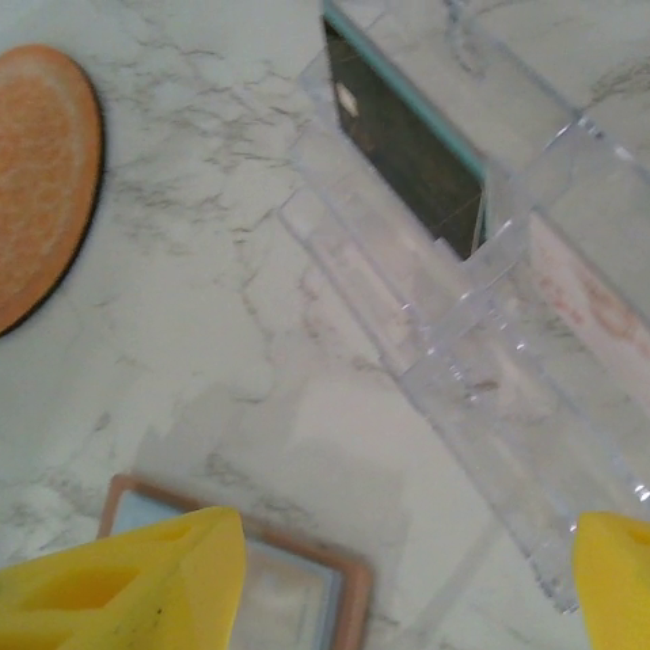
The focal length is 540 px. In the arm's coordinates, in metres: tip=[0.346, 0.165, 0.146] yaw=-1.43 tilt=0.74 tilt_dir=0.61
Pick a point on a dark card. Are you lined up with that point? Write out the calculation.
Dark card: at (399, 149)
Where the gripper would land if lowered vertically: (534, 487)
Error right in the image ≈ -0.024 m
Error up in the image ≈ 0.107 m
Image right, in the arm's axes = (cos(yaw), sin(yaw)) = (cos(-1.43), sin(-1.43)) = (0.140, -0.990)
Image up, in the arm's axes = (-sin(yaw), cos(yaw)) = (0.990, 0.140)
Move = error right × image right + error up × image up = -0.024 × (0.140, -0.990) + 0.107 × (0.990, 0.140) = (0.103, 0.039) m
New position = tip + move = (0.346, 0.165) + (0.103, 0.039) = (0.449, 0.204) m
Length of the move = √(0.103² + 0.039²) = 0.110 m
Lined up (within 0.02 m)? 0.110 ≥ 0.02, so no
